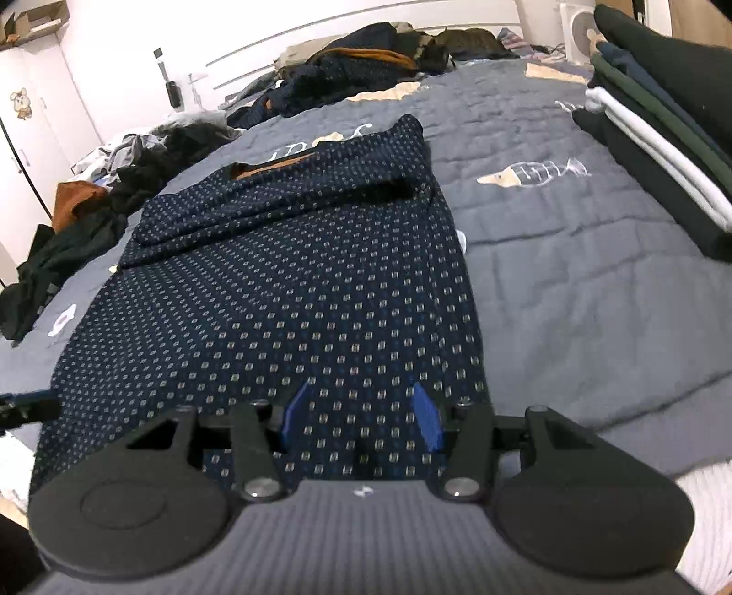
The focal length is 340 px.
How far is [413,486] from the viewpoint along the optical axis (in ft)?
0.187

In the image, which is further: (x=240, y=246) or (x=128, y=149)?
(x=128, y=149)

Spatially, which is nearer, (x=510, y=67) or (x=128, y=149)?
(x=128, y=149)

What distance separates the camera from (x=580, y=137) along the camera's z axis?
37.4 centimetres

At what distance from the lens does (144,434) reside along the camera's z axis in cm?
7.0

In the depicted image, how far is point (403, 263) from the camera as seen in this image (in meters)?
0.267

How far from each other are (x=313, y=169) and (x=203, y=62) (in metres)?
1.831

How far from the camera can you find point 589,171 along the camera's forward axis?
30.9 centimetres

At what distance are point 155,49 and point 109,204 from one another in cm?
176.6

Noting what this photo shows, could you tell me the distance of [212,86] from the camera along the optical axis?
157.1cm

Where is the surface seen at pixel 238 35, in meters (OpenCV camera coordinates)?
(-0.681, -1.496, 1.339)

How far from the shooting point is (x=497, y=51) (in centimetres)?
104.0

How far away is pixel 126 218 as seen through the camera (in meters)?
0.604

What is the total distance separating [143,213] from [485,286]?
0.557 m

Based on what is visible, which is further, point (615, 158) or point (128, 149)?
point (128, 149)

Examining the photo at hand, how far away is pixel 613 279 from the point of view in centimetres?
20.3

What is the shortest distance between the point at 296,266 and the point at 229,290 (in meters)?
0.067

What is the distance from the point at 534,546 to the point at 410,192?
346 millimetres

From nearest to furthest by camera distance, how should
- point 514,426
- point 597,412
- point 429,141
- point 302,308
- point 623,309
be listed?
1. point 514,426
2. point 597,412
3. point 623,309
4. point 302,308
5. point 429,141

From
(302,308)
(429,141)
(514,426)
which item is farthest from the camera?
(429,141)

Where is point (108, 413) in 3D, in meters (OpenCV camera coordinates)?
(-0.229, 0.096, 0.233)

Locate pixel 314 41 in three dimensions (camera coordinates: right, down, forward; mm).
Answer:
(-214, -1204, 1189)

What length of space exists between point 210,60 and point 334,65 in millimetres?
1284
